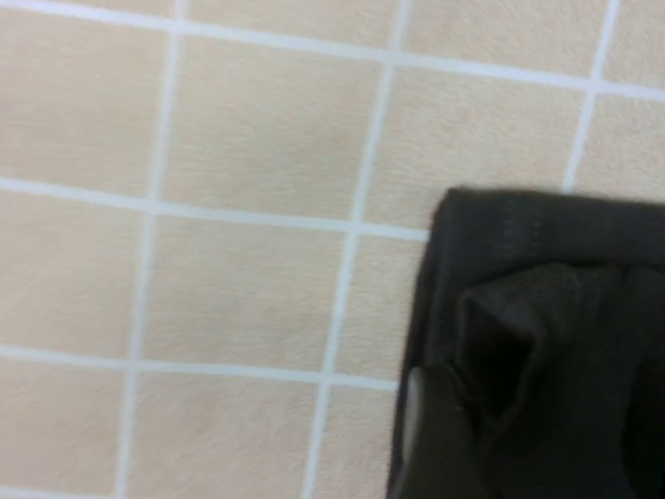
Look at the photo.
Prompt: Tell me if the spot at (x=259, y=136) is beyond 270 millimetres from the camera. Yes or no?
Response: No

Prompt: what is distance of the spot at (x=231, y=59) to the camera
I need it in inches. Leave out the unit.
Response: 5.3

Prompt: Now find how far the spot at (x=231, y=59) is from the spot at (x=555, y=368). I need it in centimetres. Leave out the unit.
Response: 10.3

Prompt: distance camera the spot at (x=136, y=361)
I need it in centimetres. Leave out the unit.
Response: 14.8

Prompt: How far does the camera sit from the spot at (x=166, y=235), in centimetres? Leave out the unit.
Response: 14.1

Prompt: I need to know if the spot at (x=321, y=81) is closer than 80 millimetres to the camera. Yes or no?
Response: No

